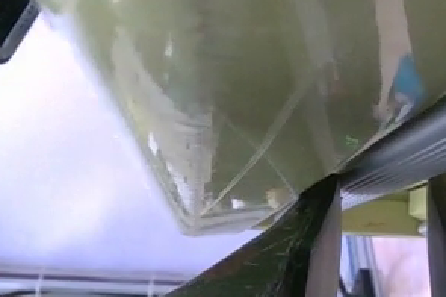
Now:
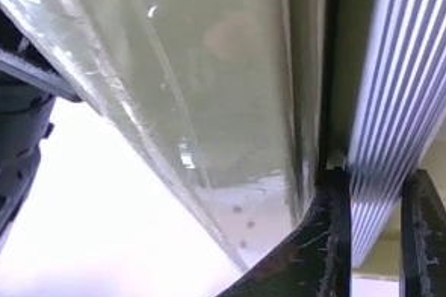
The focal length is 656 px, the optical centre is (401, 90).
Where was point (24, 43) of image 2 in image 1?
out of view
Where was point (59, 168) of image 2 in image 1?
out of view
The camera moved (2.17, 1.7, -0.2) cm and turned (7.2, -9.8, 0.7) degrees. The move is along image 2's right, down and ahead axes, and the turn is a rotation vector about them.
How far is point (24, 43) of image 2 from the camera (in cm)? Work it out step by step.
In image 1: out of view, so can't triangulate
Depth by eye ≈ 21.9 cm
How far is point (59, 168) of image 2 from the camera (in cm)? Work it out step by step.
In image 1: out of view, so can't triangulate
Depth by eye ≈ 75.3 cm
